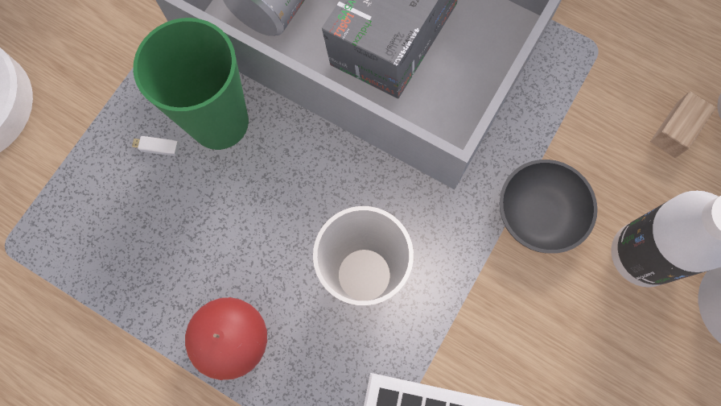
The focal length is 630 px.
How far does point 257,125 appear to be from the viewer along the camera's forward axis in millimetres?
581

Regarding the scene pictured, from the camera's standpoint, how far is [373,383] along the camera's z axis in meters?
0.507

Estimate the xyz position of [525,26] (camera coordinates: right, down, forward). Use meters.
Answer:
(0.156, -0.167, 0.600)

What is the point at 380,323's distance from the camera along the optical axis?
0.533m

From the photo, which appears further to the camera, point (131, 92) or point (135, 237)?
point (131, 92)

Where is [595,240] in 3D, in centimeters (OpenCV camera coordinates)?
(20.5, 3.3, 54.9)

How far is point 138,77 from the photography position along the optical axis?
0.469 metres

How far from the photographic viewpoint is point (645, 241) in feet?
1.569

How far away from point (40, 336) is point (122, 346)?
0.071m

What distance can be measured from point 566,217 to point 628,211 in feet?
0.188

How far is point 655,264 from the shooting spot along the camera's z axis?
1.573ft

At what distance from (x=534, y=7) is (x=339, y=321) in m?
0.344

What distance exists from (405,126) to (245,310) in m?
0.190

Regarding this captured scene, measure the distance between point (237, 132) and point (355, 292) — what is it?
0.173 meters

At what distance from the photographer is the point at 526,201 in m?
0.554

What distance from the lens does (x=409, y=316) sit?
534 millimetres

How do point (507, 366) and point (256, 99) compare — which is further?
point (256, 99)

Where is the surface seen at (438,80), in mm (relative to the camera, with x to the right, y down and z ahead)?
(73, -114, 587)

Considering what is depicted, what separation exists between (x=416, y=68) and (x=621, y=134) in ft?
0.644

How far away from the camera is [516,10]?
1.983ft

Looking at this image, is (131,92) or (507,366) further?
(131,92)
